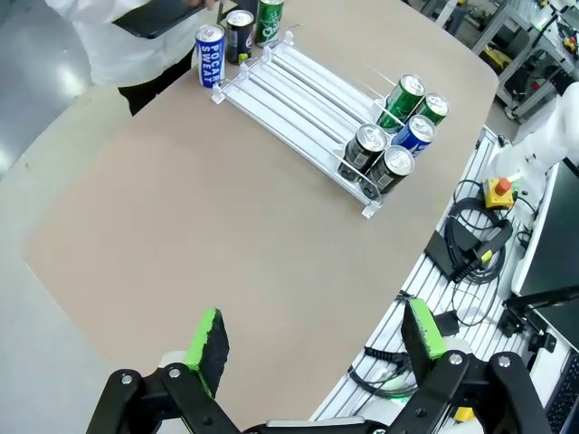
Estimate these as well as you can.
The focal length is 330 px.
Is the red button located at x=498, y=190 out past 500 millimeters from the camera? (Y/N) Y
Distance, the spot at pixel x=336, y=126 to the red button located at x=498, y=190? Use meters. 0.490 meters
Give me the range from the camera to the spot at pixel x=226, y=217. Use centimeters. 54.4 centimeters
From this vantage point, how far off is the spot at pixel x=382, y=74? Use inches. 27.5 inches
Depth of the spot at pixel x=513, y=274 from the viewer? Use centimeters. 77.2 centimeters
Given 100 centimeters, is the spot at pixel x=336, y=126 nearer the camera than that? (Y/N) Y
